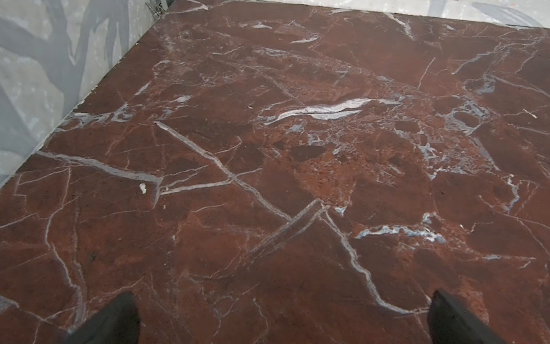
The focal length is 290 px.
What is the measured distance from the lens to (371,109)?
0.842 ft

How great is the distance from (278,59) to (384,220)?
18.8 centimetres

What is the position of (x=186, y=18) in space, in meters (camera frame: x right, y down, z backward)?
(-0.109, -0.180, -0.355)

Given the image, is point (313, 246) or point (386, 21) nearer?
point (313, 246)

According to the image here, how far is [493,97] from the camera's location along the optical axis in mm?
263

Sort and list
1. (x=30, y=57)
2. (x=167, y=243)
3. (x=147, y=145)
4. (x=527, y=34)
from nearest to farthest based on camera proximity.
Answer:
(x=167, y=243), (x=147, y=145), (x=30, y=57), (x=527, y=34)

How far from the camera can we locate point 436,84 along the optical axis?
275 mm

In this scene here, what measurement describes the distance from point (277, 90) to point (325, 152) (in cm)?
8.1

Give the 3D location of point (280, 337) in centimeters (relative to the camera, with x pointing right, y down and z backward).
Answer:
(0.3, 7.9, -16.2)

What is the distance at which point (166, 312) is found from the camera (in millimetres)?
170

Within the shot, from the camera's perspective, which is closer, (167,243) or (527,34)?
(167,243)

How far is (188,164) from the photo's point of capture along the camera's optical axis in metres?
0.226

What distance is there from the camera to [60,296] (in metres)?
0.175

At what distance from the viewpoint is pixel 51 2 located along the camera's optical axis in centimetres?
28.7

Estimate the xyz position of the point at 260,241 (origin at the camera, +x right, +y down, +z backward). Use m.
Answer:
(-0.009, 0.040, -0.191)

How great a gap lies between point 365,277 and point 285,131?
0.119m

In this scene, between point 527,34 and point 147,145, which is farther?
point 527,34

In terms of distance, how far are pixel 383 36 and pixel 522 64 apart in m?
0.143

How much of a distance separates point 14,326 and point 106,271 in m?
0.046

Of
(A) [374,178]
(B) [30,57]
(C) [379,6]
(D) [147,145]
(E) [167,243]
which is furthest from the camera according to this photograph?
(C) [379,6]

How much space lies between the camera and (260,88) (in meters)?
0.274

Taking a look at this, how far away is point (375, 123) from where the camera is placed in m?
0.246

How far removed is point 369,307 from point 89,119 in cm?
25.4
